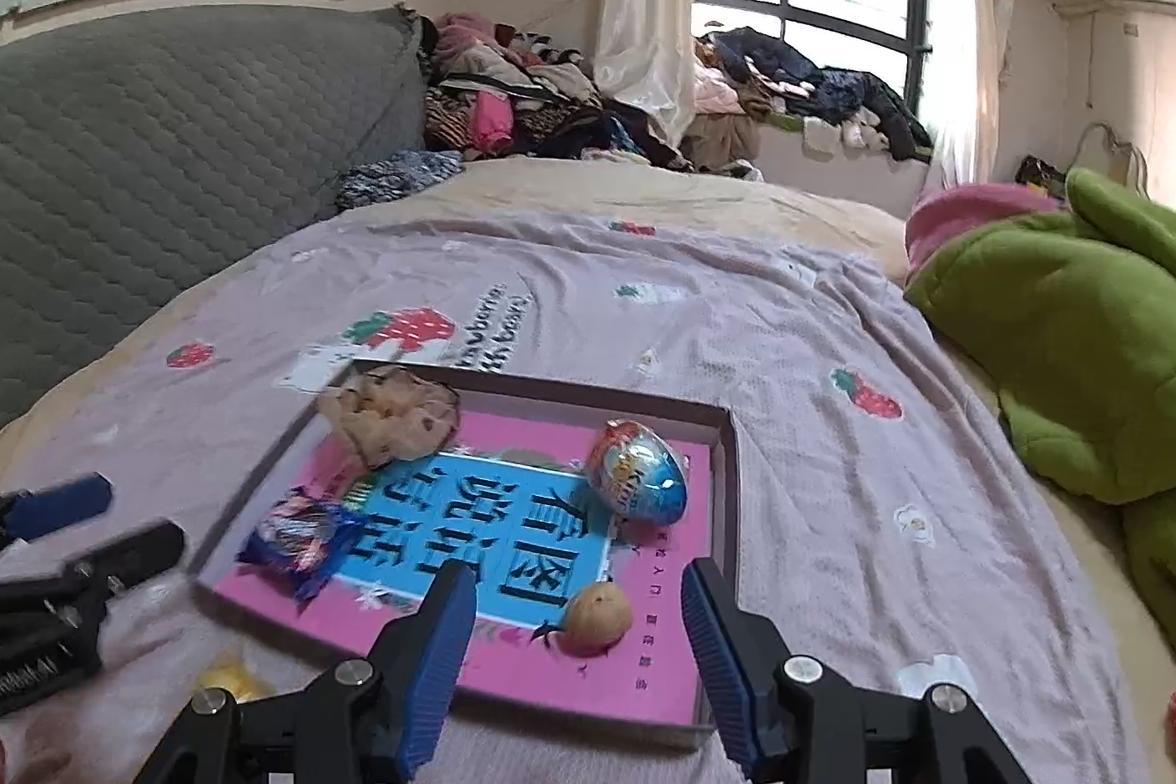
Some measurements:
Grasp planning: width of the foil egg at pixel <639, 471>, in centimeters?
6.6 centimeters

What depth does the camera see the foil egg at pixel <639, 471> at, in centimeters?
28.0 centimeters

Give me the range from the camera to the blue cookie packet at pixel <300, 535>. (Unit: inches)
10.2 inches

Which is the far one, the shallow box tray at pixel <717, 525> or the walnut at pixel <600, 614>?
the shallow box tray

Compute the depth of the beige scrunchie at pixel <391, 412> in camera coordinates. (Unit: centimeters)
33.2 centimeters

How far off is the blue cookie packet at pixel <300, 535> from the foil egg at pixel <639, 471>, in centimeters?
19.8 centimeters

